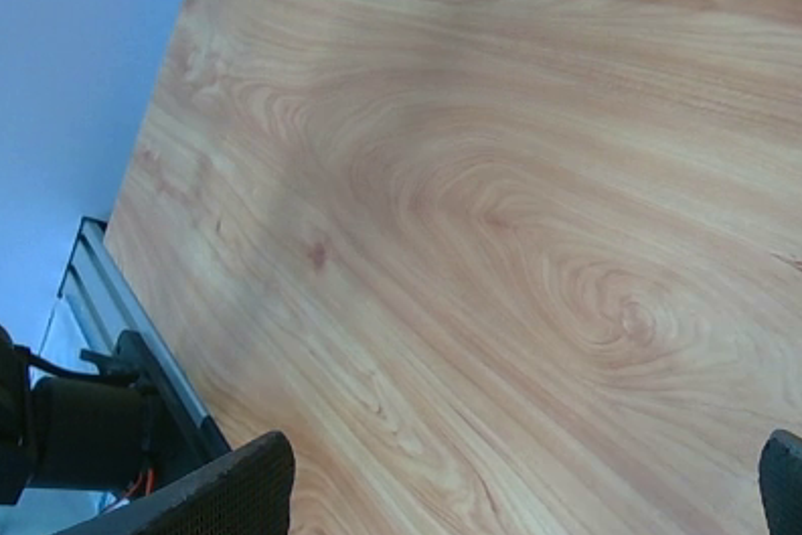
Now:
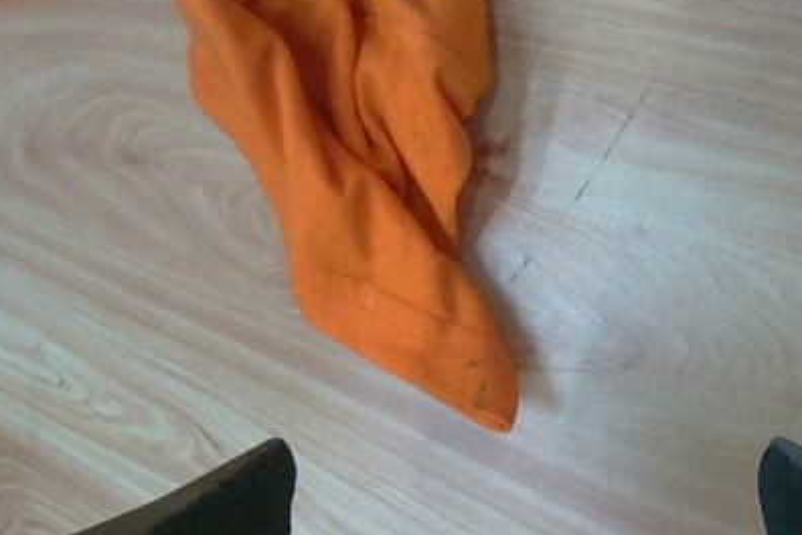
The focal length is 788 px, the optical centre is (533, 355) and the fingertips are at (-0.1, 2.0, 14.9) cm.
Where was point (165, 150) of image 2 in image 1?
[524, 218]
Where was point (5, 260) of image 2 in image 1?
[367, 293]
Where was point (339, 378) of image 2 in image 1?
[633, 471]
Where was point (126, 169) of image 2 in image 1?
[487, 230]
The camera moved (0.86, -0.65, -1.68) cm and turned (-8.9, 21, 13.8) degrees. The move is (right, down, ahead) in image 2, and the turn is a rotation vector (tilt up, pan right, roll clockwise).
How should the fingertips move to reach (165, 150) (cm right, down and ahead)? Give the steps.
Match in image 1: (524, 218)
Lens distortion: small
With the camera's turn undone = (524, 218) rotated by (8.9, -21, -13.8) degrees = (161, 114)
Disparity in y = 114 - 150 = -36 px
Pixels from centre = 114 - 355 = -241 px
Depth = (focal length * move down - pixels from centre * move ahead) / disparity = (788 * (-0.65) - (-241) * (-1.68)) / (-36) = (-512.2 - 404.88) / (-36) = -917.08 / (-36) = 25.5 cm
Right of the camera ~ -12.1 cm
Down from the camera ~ -6.7 cm
Offset = (right, down, depth) - fingertips = (-12.1, -6.7, 25.5) - (-0.1, 2.0, 14.9) = (-12.0, -8.7, 10.6) cm
Between the fingers? no
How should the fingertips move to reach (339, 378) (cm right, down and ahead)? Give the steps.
Match in image 1: (633, 471)
Lens distortion: small
With the camera's turn undone = (633, 471) rotated by (8.9, -21, -13.8) degrees = (353, 356)
Disparity in y = 356 - 378 = -22 px
Pixels from centre = 356 - 355 = 1 px
Depth = (focal length * move down - pixels from centre * move ahead) / disparity = (788 * (-0.65) - 1 * (-1.68)) / (-22) = (-512.2 - (-1.68)) / (-22) = -510.52 / (-22) = 23.2 cm
Right of the camera = (x - centre x) * depth / focal length = (339 - 533) * 23.2 / 788 = -5.7 cm
Down from the camera = (y - centre y) * depth / focal length = (378 - 355) * 23.2 / 788 = 0.7 cm
Offset = (right, down, depth) - fingertips = (-5.7, 0.7, 23.2) - (-0.1, 2.0, 14.9) = (-5.6, -1.3, 8.3) cm
Between the fingers? no
